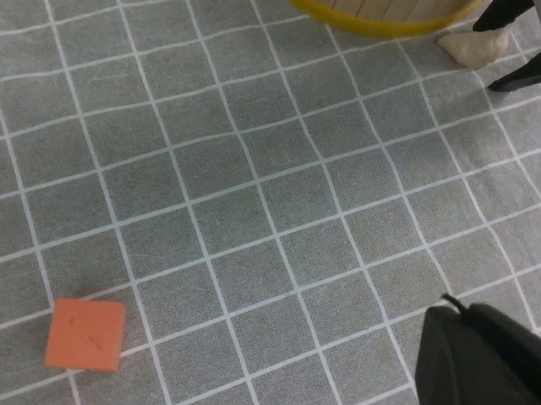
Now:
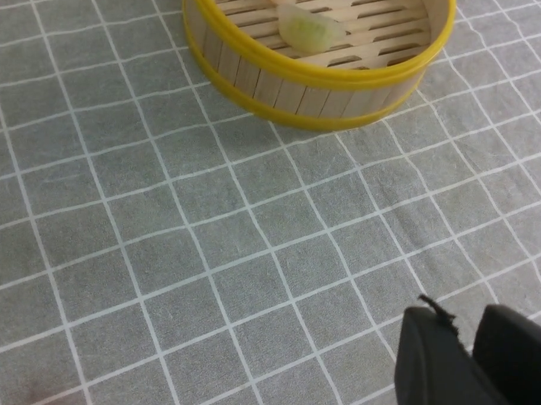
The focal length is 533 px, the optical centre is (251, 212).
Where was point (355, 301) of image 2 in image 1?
[406, 218]
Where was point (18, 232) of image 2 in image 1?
[67, 129]
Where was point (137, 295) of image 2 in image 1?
[184, 200]
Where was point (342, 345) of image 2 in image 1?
[390, 261]
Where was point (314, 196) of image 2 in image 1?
[369, 108]
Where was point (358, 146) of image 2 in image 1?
[421, 56]
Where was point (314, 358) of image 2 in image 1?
[361, 272]
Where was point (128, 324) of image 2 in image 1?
[176, 227]
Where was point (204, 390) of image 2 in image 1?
[249, 295]
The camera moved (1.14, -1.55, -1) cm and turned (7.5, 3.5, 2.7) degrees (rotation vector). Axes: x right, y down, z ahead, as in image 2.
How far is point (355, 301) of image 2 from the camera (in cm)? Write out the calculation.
Same point in image 1: (406, 218)
Lens distortion: small
Corrected for the turn = (406, 218) rotated by (-7.5, -3.5, -2.7) degrees = (374, 281)
Parallax in y = 281 - 301 = -20 px
Pixels from centre = 281 - 212 = 69 px
Depth = (focal length · move down - pixels from centre · move ahead) / parallax = (533 · (-1.55) - 69 · (-1)) / (-20) = (-826.15 - (-69)) / (-20) = -757.15 / (-20) = 37.9 cm
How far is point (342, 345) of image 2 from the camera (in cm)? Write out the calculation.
Same point in image 1: (390, 261)
Lens distortion: small
Corrected for the turn = (390, 261) rotated by (-7.5, -3.5, -2.7) degrees = (362, 325)
Parallax in x = 362 - 342 = 20 px
Pixels from centre = 362 - 251 = 111 px
Depth = (focal length · move right - pixels from centre · move ahead) / parallax = (533 · 1.14 - 111 · (-1)) / 20 = (607.62 - (-111)) / 20 = 718.62 / 20 = 35.9 cm
